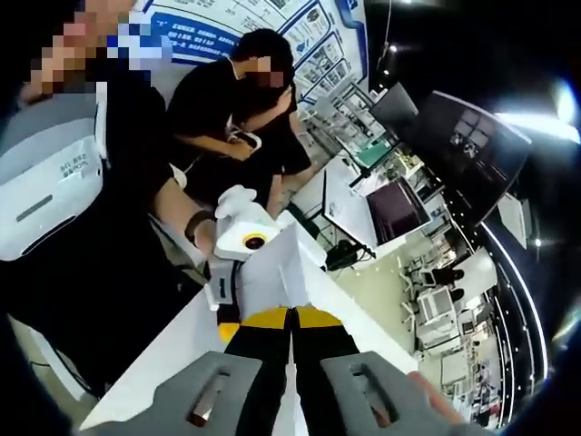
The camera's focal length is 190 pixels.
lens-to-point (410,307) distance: 270 centimeters.
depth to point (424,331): 234 centimeters.
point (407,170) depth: 279 centimeters.
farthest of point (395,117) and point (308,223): Point (308,223).
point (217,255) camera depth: 21 centimeters.
